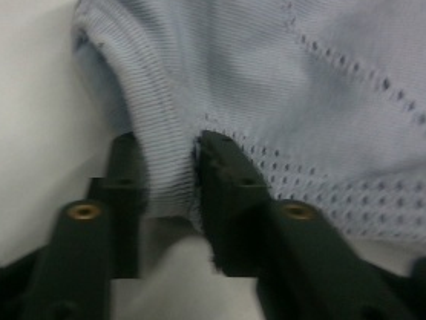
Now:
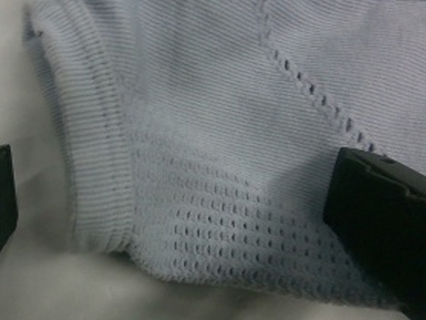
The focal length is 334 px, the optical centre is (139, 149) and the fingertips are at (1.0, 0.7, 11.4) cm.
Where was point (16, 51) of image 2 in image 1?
[67, 62]
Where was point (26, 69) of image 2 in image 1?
[77, 77]
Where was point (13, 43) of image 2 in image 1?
[63, 56]
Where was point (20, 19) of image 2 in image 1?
[69, 34]
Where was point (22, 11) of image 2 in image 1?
[71, 27]
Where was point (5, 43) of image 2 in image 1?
[57, 56]
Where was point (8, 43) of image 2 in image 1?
[60, 56]
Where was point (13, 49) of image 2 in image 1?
[64, 61]
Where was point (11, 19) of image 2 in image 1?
[60, 35]
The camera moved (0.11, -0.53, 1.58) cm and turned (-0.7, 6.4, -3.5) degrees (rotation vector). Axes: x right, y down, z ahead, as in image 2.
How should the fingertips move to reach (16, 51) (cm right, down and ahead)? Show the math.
Same point in image 1: (67, 62)
Lens distortion: small, but the parallax is too slight for a reliable depth
Estimated depth ≈ 12.1 cm
Right of the camera = (x - centre x) * depth / focal length = (16 - 139) * 12.1 / 334 = -4.5 cm
Down from the camera = (y - centre y) * depth / focal length = (51 - 149) * 12.1 / 334 = -3.6 cm
Offset = (right, down, depth) - fingertips = (-4.5, -3.6, 12.1) - (1.0, 0.7, 11.4) = (-5.5, -4.3, 0.7) cm
Would the fingertips close on that exact spot? no
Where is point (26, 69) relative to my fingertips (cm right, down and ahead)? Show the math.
Same point in image 1: (77, 77)
Lens distortion: small
Without the rotation = (77, 77) rotated by (0.7, -6.4, 3.5) degrees = (42, 66)
Disparity in x = 42 - 26 = 16 px
Pixels from centre = 42 - 139 = -97 px
Depth = (focal length * move right - pixels from centre * move ahead) / disparity = (334 * 0.11 - (-97) * 1.58) / 16 = (36.74 - (-153.26)) / 16 = 190 / 16 = 11.9 cm
Right of the camera = (x - centre x) * depth / focal length = (26 - 139) * 11.9 / 334 = -4.0 cm
Down from the camera = (y - centre y) * depth / focal length = (69 - 149) * 11.9 / 334 = -2.9 cm
Offset = (right, down, depth) - fingertips = (-4.0, -2.9, 11.9) - (1.0, 0.7, 11.4) = (-5.0, -3.6, 0.5) cm
Would the fingertips close on that exact spot? no
